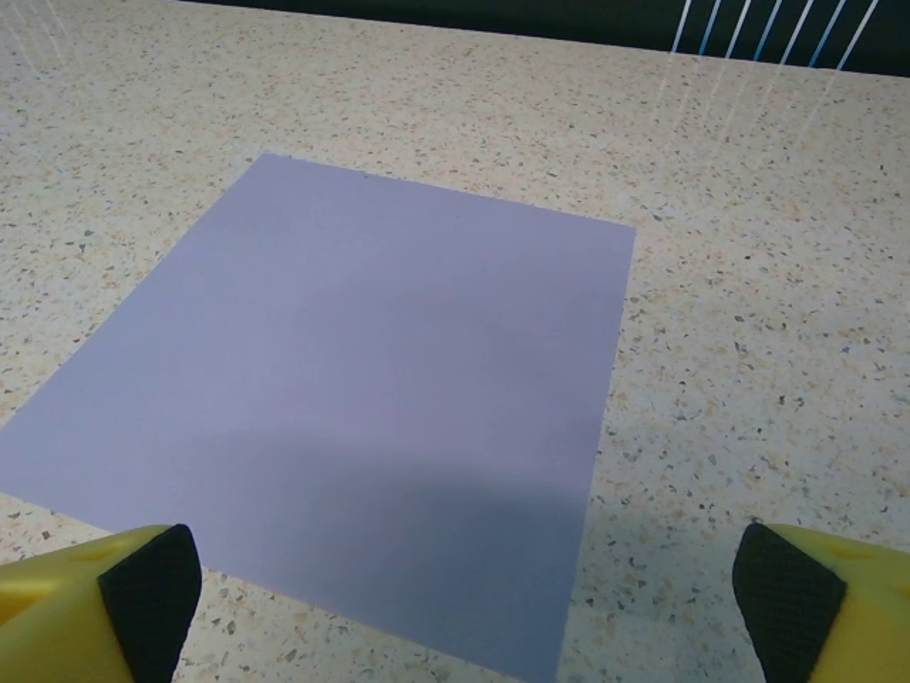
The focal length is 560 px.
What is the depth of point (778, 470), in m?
0.186
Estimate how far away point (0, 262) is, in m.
0.241
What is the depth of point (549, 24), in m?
0.399
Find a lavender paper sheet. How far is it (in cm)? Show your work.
Location: (351, 383)
Endpoints: (78, 350), (595, 457)
Apparent size = sqrt((595 - 78)**2 + (457 - 350)**2) = 528 px
Real size ~ 19.7 cm
Depth = focal length * real size / apparent size = 560 * 19.7 / 528 = 20.9 cm
